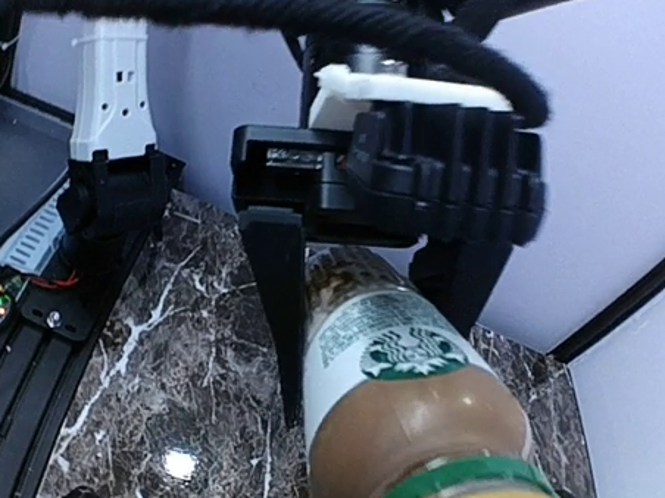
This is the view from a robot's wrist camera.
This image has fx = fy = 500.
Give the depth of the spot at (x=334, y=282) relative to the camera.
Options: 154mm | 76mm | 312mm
154mm

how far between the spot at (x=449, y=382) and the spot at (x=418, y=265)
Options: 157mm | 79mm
79mm

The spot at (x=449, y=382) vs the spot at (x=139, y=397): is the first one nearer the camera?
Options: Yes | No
Yes

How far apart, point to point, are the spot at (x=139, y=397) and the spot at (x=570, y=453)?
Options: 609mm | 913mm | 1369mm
609mm

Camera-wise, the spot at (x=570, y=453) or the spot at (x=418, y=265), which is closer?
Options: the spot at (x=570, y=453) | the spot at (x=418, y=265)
the spot at (x=418, y=265)

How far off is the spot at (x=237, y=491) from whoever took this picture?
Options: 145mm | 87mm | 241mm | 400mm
400mm

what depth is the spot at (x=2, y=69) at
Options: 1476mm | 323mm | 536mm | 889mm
536mm

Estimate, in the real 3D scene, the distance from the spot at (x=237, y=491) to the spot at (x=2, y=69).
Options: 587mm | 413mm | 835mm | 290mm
587mm

